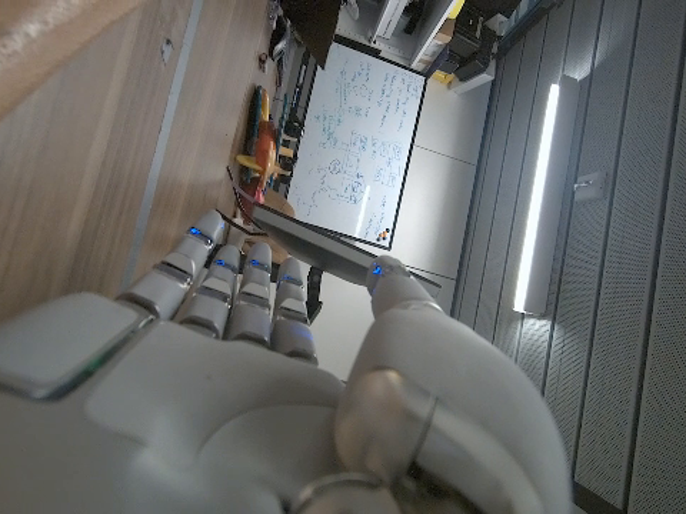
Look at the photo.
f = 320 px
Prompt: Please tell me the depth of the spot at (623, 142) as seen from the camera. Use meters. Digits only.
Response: 1.555

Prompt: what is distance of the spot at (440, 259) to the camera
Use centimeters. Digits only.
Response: 248.1

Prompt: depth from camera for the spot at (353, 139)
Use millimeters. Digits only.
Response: 2109

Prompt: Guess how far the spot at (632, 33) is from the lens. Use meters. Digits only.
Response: 1.619

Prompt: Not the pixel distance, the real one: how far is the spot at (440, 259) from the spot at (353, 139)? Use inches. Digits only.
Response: 41.6

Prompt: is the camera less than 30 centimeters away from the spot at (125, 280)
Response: Yes.

